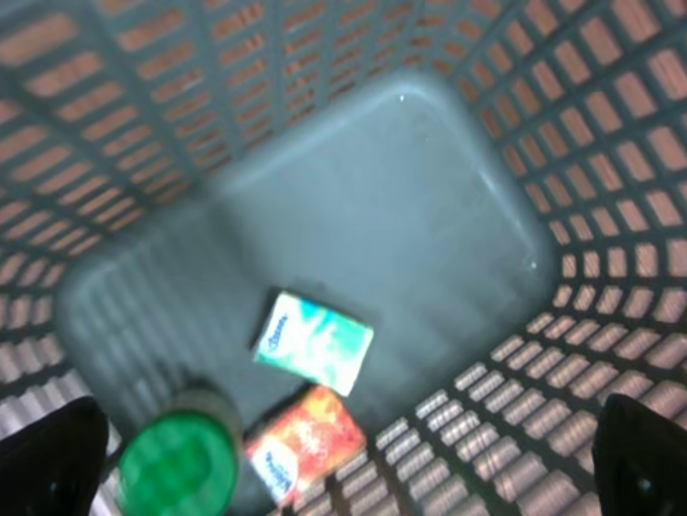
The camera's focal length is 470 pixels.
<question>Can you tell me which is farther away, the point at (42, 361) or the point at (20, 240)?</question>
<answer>point at (42, 361)</answer>
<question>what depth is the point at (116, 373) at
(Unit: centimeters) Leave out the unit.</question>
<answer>33.7</answer>
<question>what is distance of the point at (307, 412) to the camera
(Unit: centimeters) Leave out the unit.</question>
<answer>33.0</answer>
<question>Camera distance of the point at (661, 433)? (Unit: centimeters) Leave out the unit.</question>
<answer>7.3</answer>
